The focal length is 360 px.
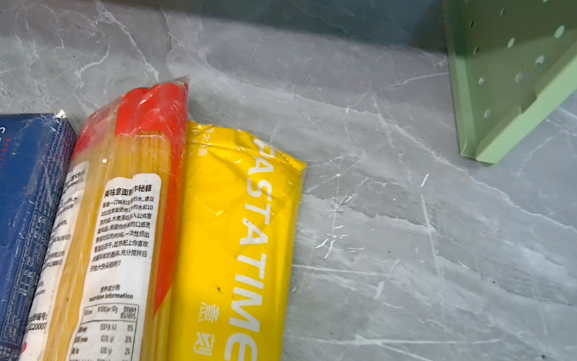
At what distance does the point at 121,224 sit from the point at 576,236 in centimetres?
27.4

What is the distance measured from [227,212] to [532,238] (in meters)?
0.193

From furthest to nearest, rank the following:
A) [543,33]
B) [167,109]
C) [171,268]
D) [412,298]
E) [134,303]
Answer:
[543,33] > [412,298] > [167,109] > [171,268] > [134,303]

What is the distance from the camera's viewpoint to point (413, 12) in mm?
364

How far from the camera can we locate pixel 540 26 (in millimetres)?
255

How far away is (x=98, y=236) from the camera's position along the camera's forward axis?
0.161 meters

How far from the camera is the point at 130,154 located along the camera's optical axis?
18.6cm

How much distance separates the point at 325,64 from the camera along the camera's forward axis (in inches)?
12.34

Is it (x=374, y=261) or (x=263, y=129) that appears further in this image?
(x=263, y=129)

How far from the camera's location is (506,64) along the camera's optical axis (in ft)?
0.918

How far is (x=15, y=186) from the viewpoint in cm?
17.5

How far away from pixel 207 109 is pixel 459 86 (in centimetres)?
19.4

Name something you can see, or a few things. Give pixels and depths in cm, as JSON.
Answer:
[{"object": "yellow-ended packet", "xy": [231, 273], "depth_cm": 17.5}, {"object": "red-ended packet", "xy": [107, 250], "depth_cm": 15.5}]

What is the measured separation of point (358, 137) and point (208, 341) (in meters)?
0.177

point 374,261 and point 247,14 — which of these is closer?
point 374,261

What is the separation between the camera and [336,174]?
10.24 inches

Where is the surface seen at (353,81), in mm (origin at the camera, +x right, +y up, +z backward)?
(46, 71, -308)

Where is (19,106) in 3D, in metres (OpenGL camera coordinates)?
(-0.200, 0.052, -0.240)
